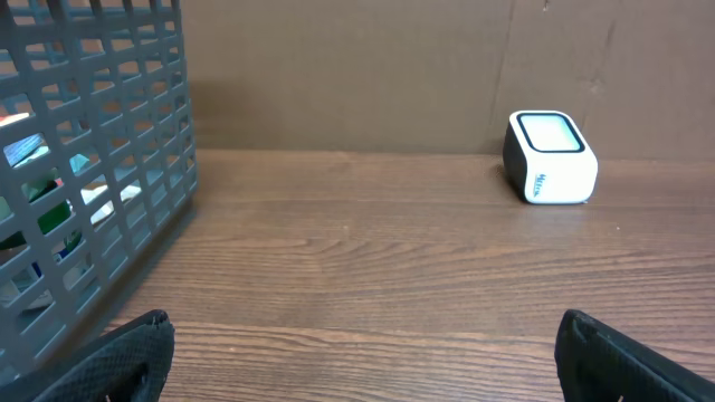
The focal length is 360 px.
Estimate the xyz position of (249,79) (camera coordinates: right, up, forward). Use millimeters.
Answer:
(-178, 200, 593)

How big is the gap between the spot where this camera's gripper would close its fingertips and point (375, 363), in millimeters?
199

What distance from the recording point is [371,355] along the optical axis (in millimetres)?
280

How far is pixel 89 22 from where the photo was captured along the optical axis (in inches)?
9.42

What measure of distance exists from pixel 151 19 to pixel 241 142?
0.346 meters

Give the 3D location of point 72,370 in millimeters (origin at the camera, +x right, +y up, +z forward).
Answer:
(-52, -30, 65)

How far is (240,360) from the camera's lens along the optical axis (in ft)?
0.910

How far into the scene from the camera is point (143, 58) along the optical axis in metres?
0.302

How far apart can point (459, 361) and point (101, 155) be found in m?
0.309

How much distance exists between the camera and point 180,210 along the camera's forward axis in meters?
0.425

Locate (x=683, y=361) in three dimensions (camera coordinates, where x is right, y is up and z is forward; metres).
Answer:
(0.245, -0.120, 0.271)

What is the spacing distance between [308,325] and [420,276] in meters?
0.118

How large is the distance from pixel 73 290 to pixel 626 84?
717mm

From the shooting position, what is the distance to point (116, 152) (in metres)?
0.282

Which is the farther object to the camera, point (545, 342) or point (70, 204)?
point (545, 342)

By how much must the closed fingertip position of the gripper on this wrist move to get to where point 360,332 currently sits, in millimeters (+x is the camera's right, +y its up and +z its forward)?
(2, -74, 204)

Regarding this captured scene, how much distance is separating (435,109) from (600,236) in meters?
0.301

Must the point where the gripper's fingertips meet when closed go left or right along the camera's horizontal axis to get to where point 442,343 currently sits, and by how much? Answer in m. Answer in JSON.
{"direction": "right", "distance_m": 0.068}

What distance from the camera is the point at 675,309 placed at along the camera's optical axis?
1.029ft

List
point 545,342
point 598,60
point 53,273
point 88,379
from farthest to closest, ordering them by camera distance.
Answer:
point 598,60, point 545,342, point 53,273, point 88,379

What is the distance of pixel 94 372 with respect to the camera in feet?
0.225

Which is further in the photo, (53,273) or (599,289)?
(599,289)

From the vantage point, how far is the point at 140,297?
0.333 m

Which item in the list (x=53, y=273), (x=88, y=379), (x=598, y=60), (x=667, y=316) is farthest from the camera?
(x=598, y=60)

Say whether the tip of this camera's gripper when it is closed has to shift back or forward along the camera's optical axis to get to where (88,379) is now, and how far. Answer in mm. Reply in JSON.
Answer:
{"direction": "back", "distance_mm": 28}

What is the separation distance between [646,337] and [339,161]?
17.31 inches

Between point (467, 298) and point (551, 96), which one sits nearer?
point (467, 298)
